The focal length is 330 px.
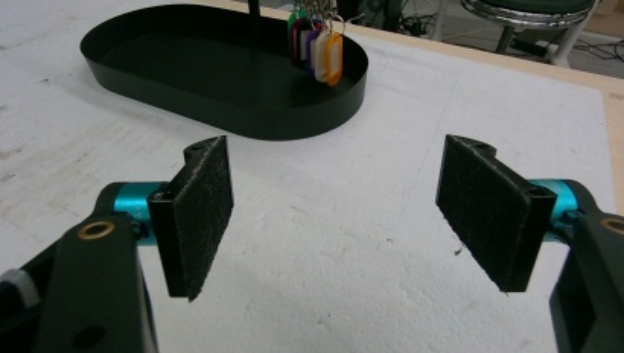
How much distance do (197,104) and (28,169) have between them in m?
0.130

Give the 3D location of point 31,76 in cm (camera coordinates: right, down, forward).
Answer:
(-28.8, -10.2, 33.4)

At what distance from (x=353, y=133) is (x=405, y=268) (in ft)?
0.399

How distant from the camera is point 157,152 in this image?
25.1 cm

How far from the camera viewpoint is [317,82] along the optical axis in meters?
0.320

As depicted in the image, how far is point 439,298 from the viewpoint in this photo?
0.563 feet

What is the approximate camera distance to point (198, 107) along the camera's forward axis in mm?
264

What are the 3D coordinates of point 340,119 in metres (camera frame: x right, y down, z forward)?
(0.023, -0.046, 0.267)

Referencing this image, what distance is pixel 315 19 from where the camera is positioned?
0.269m

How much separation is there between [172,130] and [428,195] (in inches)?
8.06

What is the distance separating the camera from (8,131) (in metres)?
0.270

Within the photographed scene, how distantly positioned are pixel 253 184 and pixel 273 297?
83 millimetres

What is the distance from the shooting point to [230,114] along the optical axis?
25.3 centimetres

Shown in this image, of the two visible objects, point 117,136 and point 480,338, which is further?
point 117,136

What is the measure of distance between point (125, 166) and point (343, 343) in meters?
0.194

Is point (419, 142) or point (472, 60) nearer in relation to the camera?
point (419, 142)

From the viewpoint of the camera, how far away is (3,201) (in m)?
0.218

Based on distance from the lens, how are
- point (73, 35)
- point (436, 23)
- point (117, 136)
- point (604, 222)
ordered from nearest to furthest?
point (604, 222) < point (117, 136) < point (73, 35) < point (436, 23)

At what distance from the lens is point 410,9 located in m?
2.134

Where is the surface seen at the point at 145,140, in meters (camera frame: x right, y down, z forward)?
(-0.133, -0.029, 0.261)

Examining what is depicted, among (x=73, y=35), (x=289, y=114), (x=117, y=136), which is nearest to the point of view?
(x=289, y=114)

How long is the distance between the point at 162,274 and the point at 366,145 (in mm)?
165
